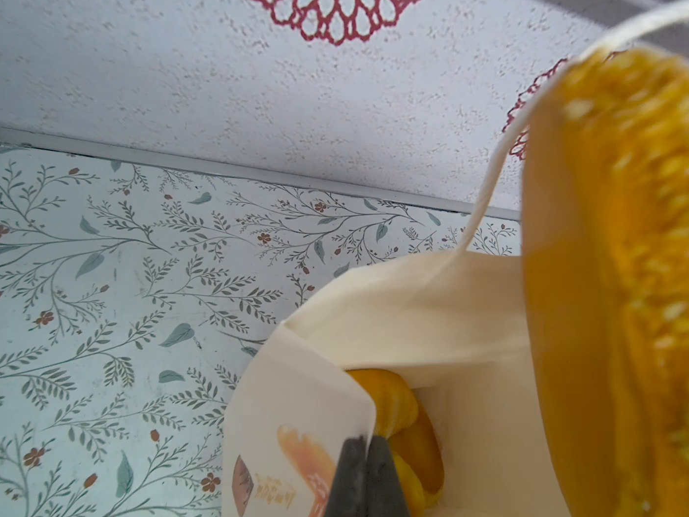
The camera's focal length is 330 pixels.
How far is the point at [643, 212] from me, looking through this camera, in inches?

About 2.3 in.

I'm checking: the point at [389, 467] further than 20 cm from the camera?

no

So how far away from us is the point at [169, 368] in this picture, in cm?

Roughly 33.5 cm from the viewpoint.

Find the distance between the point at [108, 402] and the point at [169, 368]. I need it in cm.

Straight line: 5.2 cm.

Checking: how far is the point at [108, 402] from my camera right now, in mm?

I'd say 310 mm.

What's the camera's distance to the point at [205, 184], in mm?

449 mm.

